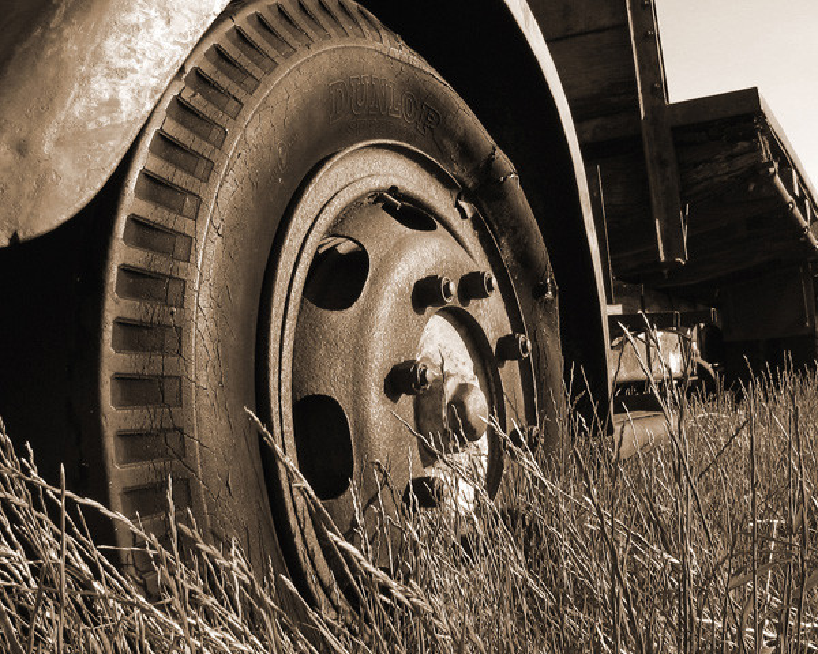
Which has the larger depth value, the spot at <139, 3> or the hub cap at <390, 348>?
hub cap at <390, 348>
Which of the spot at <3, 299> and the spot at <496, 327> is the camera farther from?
spot at <496, 327>
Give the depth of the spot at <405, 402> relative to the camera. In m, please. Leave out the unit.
1.79
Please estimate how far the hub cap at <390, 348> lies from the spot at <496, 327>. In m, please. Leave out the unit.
0.28
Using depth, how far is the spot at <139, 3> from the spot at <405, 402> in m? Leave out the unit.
0.56
